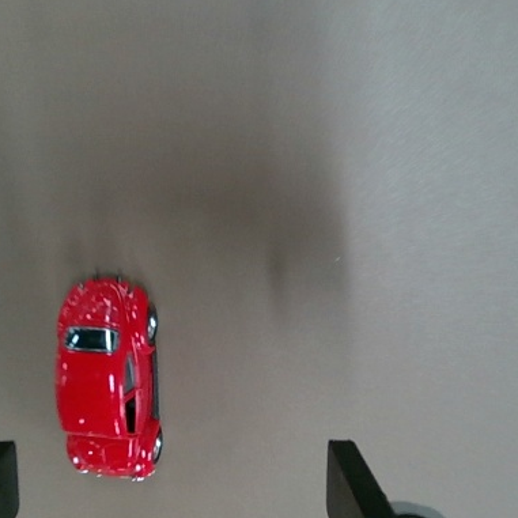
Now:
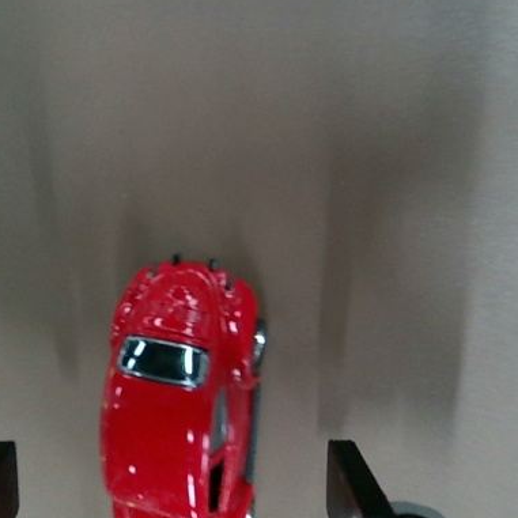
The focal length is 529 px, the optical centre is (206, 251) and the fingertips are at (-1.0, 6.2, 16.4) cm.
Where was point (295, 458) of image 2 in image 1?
[185, 397]
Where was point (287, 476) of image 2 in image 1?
[181, 410]
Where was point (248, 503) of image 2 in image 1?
[156, 431]
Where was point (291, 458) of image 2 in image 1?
[182, 398]
